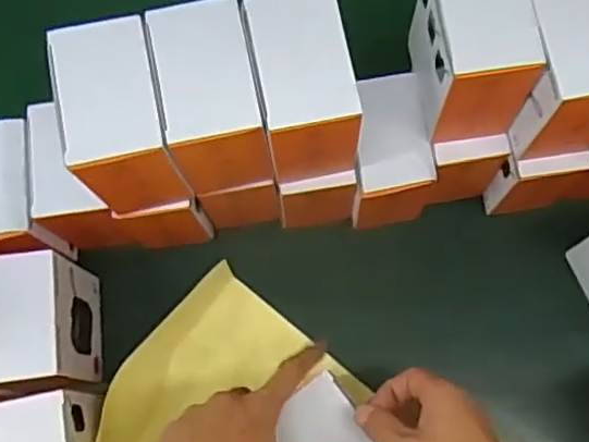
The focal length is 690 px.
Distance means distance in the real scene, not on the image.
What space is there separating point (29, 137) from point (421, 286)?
36.7cm

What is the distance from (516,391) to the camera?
0.62 meters

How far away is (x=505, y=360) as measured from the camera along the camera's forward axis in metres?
0.63

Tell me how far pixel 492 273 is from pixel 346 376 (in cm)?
16.9

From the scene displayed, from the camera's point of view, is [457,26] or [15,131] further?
[15,131]

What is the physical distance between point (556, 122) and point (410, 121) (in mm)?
125

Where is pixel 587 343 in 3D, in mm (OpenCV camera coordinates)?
(270, 113, 622)

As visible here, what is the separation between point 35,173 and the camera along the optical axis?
56.6 cm

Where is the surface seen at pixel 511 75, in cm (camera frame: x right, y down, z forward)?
(14.6, -9.8, 46.1)

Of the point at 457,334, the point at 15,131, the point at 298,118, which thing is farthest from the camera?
the point at 457,334

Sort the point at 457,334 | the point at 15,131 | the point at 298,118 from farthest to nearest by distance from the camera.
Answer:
the point at 457,334 > the point at 15,131 > the point at 298,118

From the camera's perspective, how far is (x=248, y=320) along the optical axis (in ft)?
2.07

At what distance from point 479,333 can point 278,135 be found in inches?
12.01

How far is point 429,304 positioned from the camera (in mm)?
644

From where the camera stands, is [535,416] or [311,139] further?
[535,416]

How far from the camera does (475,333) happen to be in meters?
0.64

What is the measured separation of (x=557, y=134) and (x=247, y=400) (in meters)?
0.29

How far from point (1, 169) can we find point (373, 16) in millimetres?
608

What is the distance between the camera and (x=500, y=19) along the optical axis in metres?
0.46

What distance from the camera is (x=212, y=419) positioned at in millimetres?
450

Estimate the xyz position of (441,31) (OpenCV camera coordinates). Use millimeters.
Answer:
(99, -128, 464)

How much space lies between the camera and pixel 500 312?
2.093 feet

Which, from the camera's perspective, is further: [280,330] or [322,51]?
[280,330]
